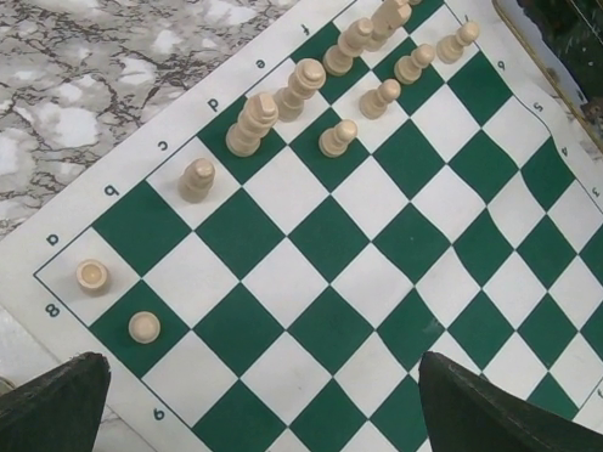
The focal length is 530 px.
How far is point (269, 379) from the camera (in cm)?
28.9
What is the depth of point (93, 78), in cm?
27.2
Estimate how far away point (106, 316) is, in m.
0.27
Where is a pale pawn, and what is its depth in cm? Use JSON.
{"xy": [377, 100], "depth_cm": 30.3}
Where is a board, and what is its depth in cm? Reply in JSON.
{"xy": [447, 242], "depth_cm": 32.7}
